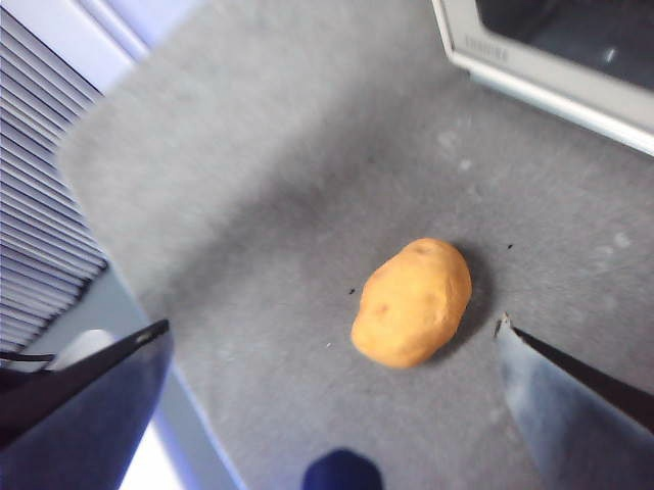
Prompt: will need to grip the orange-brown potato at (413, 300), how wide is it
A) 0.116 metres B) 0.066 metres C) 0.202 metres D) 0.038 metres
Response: B

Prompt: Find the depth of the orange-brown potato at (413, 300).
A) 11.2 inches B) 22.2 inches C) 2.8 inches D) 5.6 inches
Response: A

